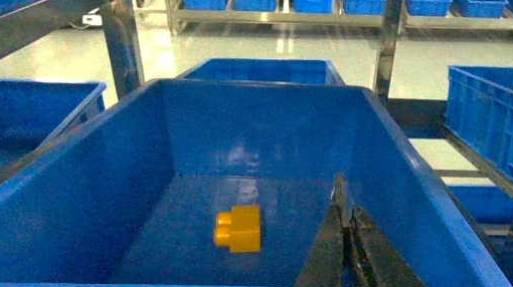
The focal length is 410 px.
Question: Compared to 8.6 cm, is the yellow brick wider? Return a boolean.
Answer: false

